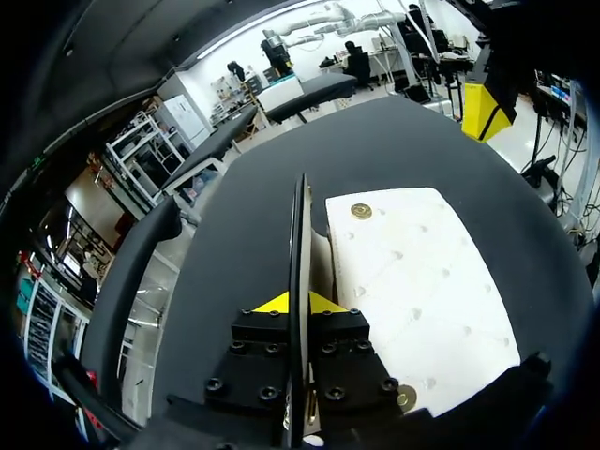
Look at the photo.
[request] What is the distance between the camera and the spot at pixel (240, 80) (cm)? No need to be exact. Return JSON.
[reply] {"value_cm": 368}
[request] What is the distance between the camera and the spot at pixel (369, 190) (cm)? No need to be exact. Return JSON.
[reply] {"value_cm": 30}
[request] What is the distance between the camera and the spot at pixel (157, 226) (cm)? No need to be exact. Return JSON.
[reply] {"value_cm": 82}
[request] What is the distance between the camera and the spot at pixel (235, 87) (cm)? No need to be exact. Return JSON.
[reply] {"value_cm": 409}
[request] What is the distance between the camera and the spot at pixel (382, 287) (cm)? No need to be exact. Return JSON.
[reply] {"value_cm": 11}
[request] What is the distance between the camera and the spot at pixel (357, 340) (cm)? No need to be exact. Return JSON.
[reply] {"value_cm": 7}
